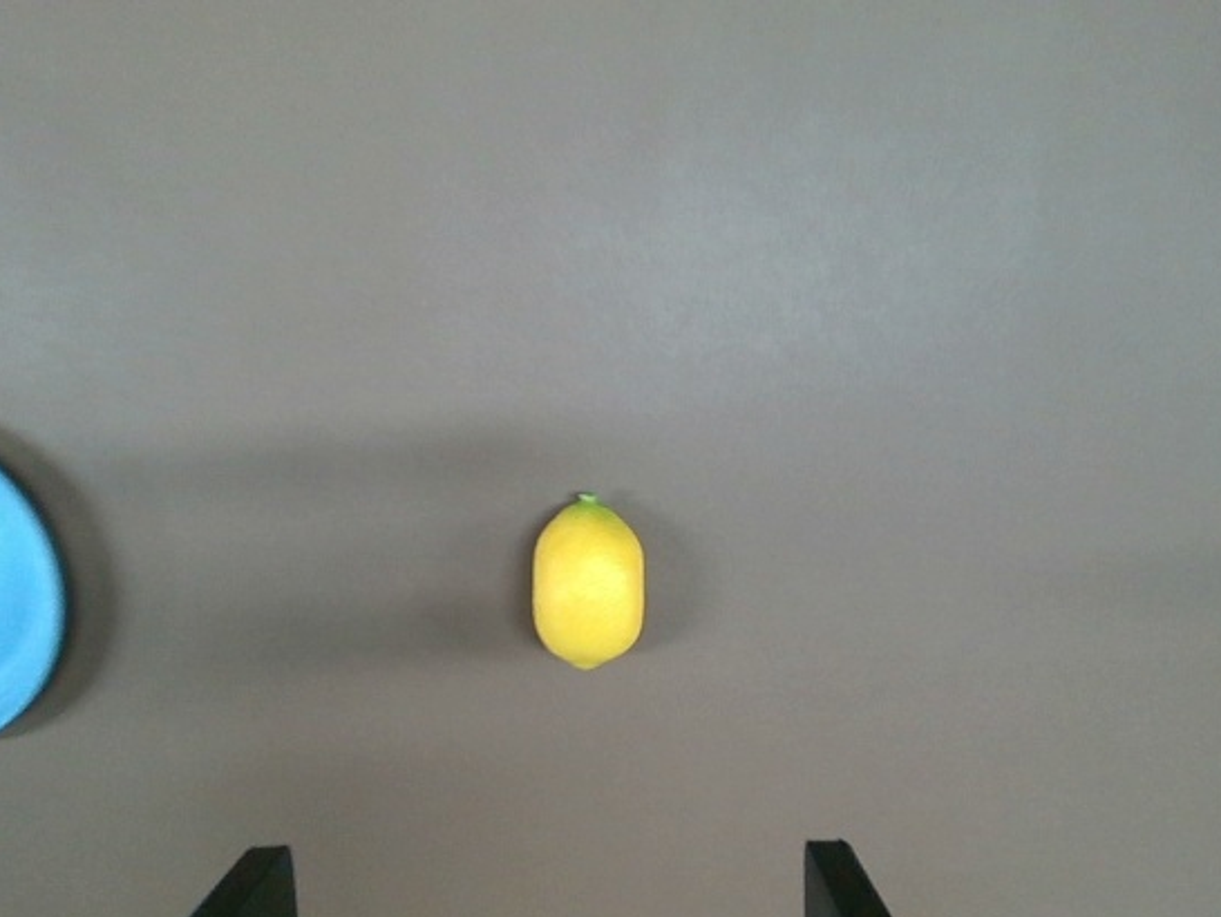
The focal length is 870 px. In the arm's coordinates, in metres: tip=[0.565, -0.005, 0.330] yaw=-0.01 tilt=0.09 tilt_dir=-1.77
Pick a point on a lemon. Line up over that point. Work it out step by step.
Lemon: at (589, 587)
Where the gripper would land: (590, 547)
Error right in the image: about -0.001 m
Error up in the image: about -0.019 m
Image right, in the arm's axes = (cos(yaw), sin(yaw)) = (cos(-0.01), sin(-0.01)) = (1.000, -0.010)
Image up, in the arm's axes = (-sin(yaw), cos(yaw)) = (0.010, 1.000)
Move = error right * image right + error up * image up = -0.001 * (1.000, -0.010) + (-0.019) * (0.010, 1.000) = (-0.001, -0.019) m
Target = tip + move = (0.565, -0.005) + (-0.001, -0.019) = (0.564, -0.024) m
Distance to move = sqrt((-0.001)^2 + (-0.019)^2) = 0.019 m
Lined up before moving (within 0.02 m)? 0.019 < 0.02, so yes
